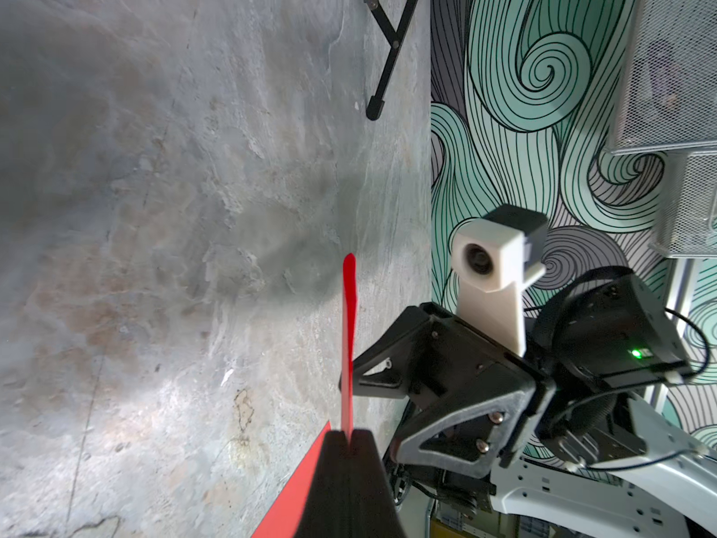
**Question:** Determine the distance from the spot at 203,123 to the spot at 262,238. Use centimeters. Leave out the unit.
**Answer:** 7.4

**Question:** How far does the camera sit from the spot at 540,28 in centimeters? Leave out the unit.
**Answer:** 52.9

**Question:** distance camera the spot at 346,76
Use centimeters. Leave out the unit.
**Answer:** 30.2

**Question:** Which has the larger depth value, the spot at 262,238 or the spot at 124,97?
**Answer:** spot at 262,238

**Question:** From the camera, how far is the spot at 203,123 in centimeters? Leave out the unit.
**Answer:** 16.9

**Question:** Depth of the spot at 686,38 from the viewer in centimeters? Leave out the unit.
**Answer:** 41.2

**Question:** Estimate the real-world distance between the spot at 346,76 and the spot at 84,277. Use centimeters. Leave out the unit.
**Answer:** 27.5

